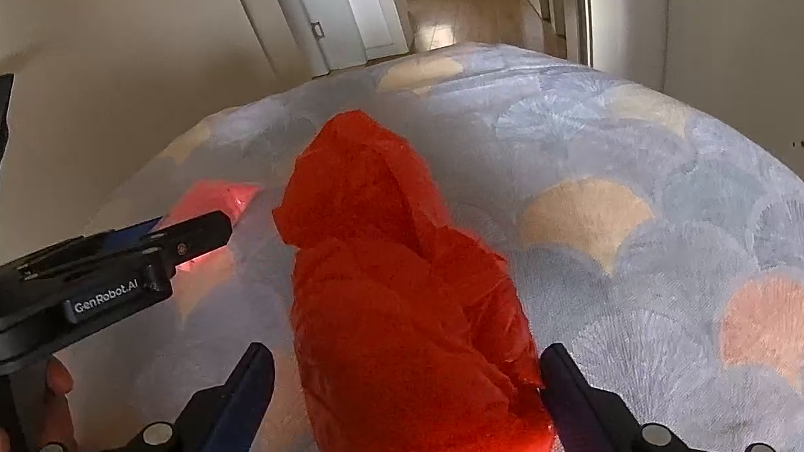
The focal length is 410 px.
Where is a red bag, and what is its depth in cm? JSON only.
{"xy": [403, 320], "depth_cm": 9.8}
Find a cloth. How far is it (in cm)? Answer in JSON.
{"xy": [712, 214], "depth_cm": 14.1}
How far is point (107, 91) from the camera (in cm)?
51.0
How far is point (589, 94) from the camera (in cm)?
20.0
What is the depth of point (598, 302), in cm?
13.8
